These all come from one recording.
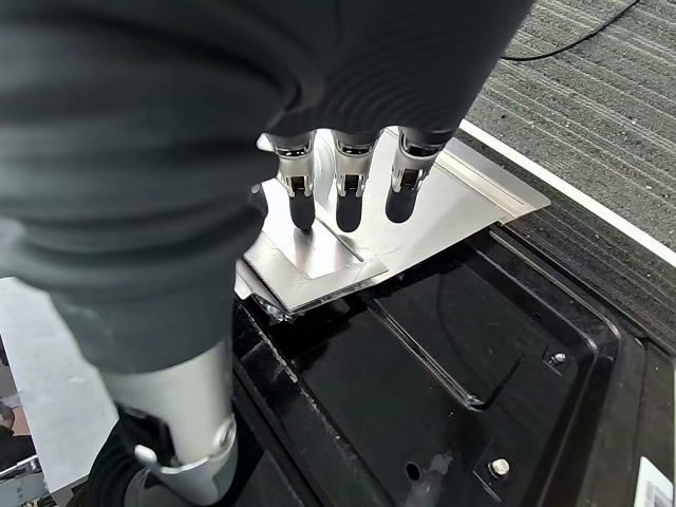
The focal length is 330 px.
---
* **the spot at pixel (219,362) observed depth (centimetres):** 9.0
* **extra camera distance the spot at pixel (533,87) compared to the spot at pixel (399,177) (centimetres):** 45.5
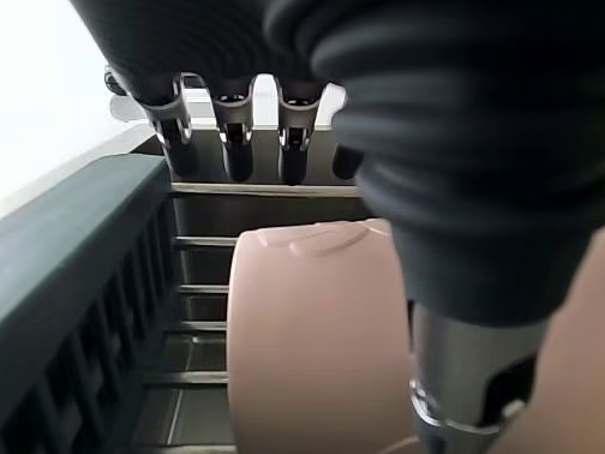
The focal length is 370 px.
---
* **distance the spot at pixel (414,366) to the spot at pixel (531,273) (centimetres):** 3.6
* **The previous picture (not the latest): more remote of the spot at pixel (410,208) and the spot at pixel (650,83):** spot at pixel (650,83)
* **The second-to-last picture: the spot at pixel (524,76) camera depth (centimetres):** 60.7
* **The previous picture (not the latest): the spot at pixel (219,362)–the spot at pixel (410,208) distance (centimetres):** 12.2
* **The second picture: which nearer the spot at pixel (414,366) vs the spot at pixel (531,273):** spot at pixel (531,273)
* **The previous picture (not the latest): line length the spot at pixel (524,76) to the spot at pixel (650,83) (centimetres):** 18.5
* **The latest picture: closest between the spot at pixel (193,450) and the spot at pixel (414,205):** spot at pixel (414,205)
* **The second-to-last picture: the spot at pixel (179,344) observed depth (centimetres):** 7.3
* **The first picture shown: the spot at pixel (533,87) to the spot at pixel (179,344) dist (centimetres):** 75.6
